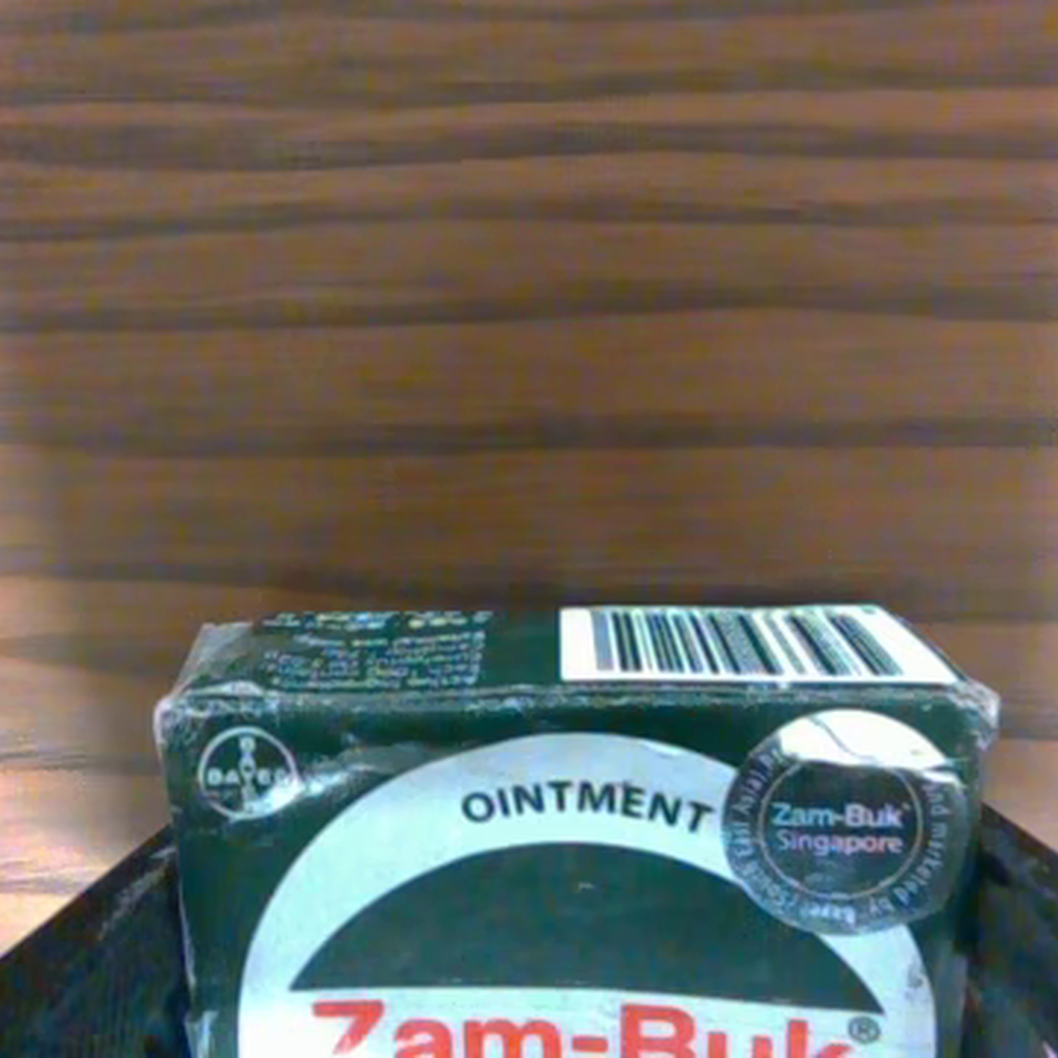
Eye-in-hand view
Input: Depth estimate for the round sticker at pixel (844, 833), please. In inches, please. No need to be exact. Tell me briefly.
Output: The camera is 3 inches from the round sticker at pixel (844, 833).
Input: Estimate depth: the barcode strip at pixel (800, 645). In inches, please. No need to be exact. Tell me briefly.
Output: Roughly 3 inches from the viewpoint.
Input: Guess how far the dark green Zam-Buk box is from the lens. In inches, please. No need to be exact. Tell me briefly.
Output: 3 inches or so.
